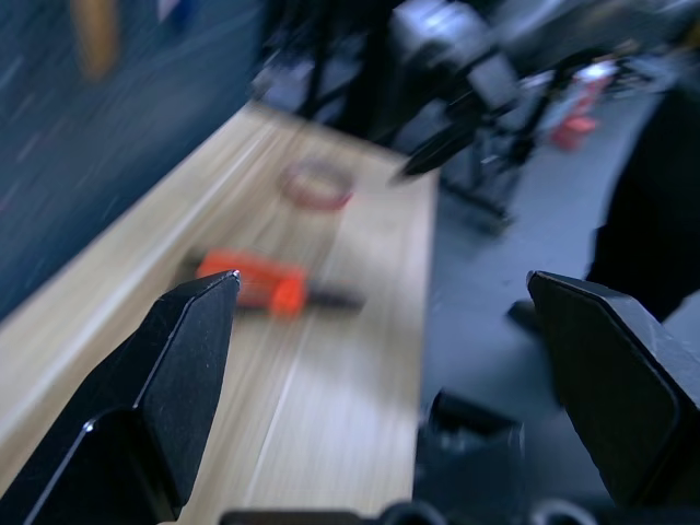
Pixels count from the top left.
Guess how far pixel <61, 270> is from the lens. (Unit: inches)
Approx. 13.7 inches.
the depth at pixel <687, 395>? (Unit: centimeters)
Approx. 6.0 centimeters.
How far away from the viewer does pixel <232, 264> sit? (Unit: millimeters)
Approx. 355 millimeters.
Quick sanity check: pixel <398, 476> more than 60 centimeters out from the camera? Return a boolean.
False
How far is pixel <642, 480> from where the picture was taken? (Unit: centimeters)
Approx. 6.7 centimeters.
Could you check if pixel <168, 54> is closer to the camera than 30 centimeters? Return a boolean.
False
